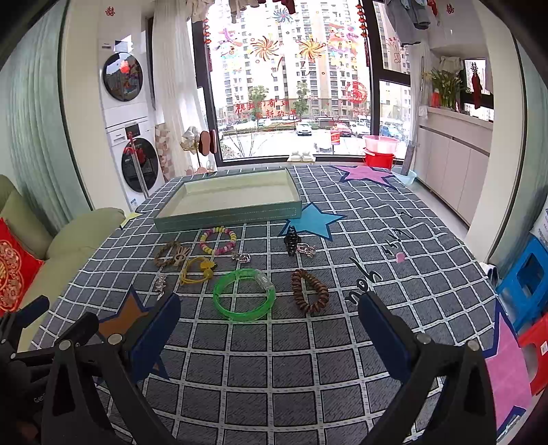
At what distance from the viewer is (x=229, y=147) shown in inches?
85.93

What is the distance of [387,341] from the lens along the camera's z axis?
69 mm

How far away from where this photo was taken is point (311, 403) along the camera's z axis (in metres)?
0.14

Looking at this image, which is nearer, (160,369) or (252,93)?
(160,369)

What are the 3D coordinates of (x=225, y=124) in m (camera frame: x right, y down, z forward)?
(-0.467, -1.182, 2.034)

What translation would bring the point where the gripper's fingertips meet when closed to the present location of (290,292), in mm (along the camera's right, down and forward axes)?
(26, 34, 117)

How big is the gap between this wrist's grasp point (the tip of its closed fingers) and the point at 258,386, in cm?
10.5

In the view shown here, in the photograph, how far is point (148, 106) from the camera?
148.5 centimetres

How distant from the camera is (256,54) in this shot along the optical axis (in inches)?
60.93

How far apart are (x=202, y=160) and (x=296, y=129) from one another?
103.8cm

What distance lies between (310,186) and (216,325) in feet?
1.31

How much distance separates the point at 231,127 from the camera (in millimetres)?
2048

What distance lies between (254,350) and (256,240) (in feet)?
0.61

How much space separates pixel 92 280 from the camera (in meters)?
0.28

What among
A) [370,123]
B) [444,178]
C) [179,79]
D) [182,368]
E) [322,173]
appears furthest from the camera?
[370,123]

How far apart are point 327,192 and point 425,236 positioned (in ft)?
0.80

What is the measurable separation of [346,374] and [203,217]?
1.088ft

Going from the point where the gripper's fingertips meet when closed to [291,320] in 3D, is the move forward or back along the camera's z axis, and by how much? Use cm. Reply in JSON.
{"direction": "forward", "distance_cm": 8.4}

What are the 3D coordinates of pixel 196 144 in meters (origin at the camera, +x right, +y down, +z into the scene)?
(-0.695, -0.859, 1.818)

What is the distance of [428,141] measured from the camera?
1.46 m

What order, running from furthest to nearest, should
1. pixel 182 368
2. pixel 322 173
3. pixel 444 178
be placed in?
pixel 444 178
pixel 322 173
pixel 182 368

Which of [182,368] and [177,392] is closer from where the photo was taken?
[177,392]

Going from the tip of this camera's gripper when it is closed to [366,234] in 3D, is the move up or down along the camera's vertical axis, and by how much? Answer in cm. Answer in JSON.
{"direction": "up", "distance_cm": 3.6}

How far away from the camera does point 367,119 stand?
181.7cm

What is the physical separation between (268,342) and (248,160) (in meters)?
2.22

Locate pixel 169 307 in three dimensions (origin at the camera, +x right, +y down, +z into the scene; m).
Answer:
(-0.047, 0.035, 0.088)

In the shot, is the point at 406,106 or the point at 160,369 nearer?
the point at 160,369
